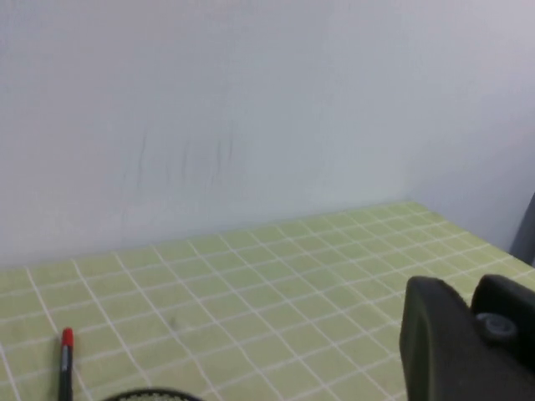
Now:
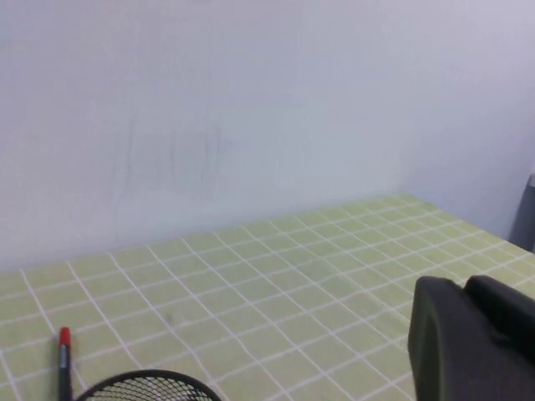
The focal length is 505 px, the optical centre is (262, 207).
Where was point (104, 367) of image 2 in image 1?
[106, 370]
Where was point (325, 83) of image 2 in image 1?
[338, 91]
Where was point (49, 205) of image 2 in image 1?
[58, 203]
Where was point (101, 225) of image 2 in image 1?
[108, 225]
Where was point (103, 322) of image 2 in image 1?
[106, 323]
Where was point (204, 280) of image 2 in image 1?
[208, 284]
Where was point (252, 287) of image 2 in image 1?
[255, 294]
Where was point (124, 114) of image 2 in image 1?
[136, 115]
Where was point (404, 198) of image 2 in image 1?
[411, 207]
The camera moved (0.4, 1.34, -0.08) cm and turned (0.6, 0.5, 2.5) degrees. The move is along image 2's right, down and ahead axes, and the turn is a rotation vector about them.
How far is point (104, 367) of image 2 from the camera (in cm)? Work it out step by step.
Same point in image 1: (106, 370)
Lens distortion: small
Without the rotation = (106, 370) rotated by (-0.6, -0.5, -2.5) degrees = (108, 383)
Disparity in y = 383 − 367 = 16 px
Pixels from centre = 383 − 207 = 176 px
Depth = (focal length × move down − pixels from centre × move ahead) ÷ disparity = (505 × 1.34 − 176 × (-0.08)) ÷ 16 = (676.7 − (-14.08)) ÷ 16 = 690.78 ÷ 16 = 43.2 cm
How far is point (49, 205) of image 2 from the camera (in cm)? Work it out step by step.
Same point in image 1: (58, 203)
Lens distortion: small
Without the rotation = (58, 203) rotated by (-0.6, -0.5, -2.5) degrees = (53, 217)
Disparity in y = 217 − 205 = 12 px
Pixels from centre = 217 − 207 = 10 px
Depth = (focal length × move down − pixels from centre × move ahead) ÷ disparity = (505 × 1.34 − 10 × (-0.08)) ÷ 12 = (676.7 − (-0.8)) ÷ 12 = 677.5 ÷ 12 = 56.5 cm
